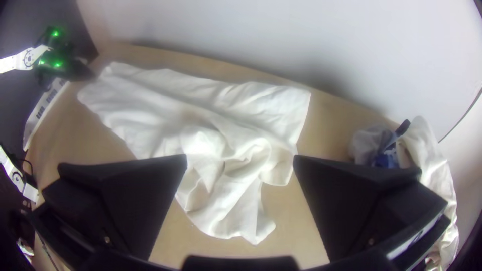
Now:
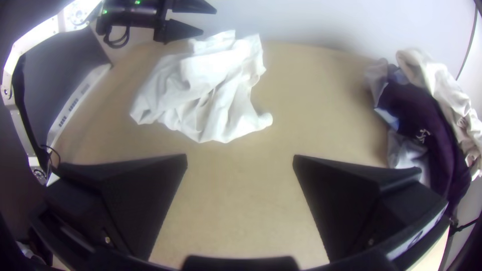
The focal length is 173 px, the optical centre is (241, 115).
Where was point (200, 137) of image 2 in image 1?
hidden
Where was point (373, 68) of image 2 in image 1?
[365, 135]
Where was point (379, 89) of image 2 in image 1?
hidden
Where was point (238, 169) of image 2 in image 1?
[191, 236]
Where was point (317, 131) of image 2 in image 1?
[280, 209]
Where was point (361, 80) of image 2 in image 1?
[347, 145]
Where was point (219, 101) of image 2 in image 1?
hidden
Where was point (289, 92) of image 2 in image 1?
hidden
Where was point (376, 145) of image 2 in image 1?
hidden
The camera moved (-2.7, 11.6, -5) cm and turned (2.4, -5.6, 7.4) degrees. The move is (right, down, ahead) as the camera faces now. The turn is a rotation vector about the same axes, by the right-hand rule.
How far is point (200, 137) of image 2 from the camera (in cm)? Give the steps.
Same point in image 1: hidden, so can't triangulate
Depth by eye ≈ 26.3 cm
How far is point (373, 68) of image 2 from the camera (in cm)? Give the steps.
Same point in image 1: (365, 135)
Lens distortion: too large to triangulate
Depth by eye ≈ 27.1 cm
